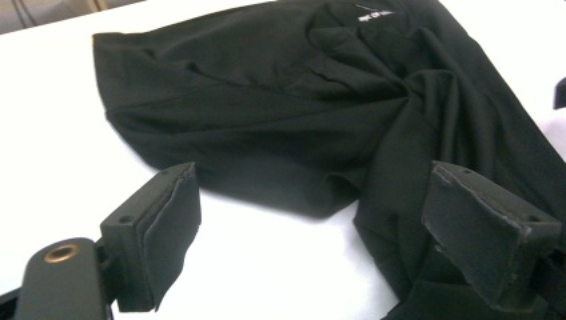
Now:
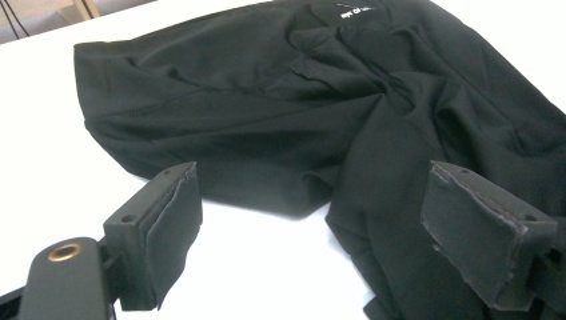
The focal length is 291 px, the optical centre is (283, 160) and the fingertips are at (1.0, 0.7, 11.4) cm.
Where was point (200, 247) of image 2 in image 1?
[207, 246]
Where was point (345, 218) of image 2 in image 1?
[372, 221]
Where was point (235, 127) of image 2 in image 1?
[256, 124]
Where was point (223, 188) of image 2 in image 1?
[244, 186]
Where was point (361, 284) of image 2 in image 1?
[383, 289]
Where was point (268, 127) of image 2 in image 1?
[290, 126]
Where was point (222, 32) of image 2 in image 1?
[240, 28]
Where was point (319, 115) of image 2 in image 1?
[341, 116]
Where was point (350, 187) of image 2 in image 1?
[378, 190]
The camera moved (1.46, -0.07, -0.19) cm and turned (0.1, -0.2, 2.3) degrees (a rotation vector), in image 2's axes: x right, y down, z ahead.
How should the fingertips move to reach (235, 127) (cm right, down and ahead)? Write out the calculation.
In image 1: (256, 124)
Lens distortion: small
With the camera's turn undone = (256, 124) rotated by (-0.1, 0.2, -2.3) degrees = (256, 126)
Shift in x = 256 − 235 = 21 px
Pixels from centre = 256 − 283 = -27 px
Depth = (focal length × move right − pixels from centre × move ahead) ÷ shift = (291 × 1.46 − (-27) × (-0.19)) ÷ 21 = (424.86 − 5.13) ÷ 21 = 419.73 ÷ 21 = 20.0 cm
Right of the camera = (x − centre x) × depth ÷ focal length = (235 − 283) × 20.0 ÷ 291 = -3.3 cm
Down from the camera = (y − centre y) × depth ÷ focal length = (127 − 160) × 20.0 ÷ 291 = -2.3 cm
Offset = (right, down, depth) − fingertips = (-3.3, -2.3, 20.0) − (1.0, 0.7, 11.4) = (-4.3, -3.0, 8.6) cm
Between the fingers? no
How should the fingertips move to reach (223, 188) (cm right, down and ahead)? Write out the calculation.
In image 1: (244, 186)
Lens distortion: small
With the camera's turn undone = (244, 186) rotated by (-0.1, 0.2, -2.3) degrees = (246, 188)
Shift in x = 246 − 223 = 23 px
Pixels from centre = 246 − 283 = -37 px
Depth = (focal length × move right − pixels from centre × move ahead) ÷ shift = (291 × 1.46 − (-37) × (-0.19)) ÷ 23 = (424.86 − 7.03) ÷ 23 = 417.83 ÷ 23 = 18.2 cm
Right of the camera = (x − centre x) × depth ÷ focal length = (223 − 283) × 18.2 ÷ 291 = -3.8 cm
Down from the camera = (y − centre y) × depth ÷ focal length = (188 − 160) × 18.2 ÷ 291 = 1.8 cm
Offset = (right, down, depth) − fingertips = (-3.8, 1.8, 18.2) − (1.0, 0.7, 11.4) = (-4.8, 1.1, 6.8) cm
Between the fingers? no
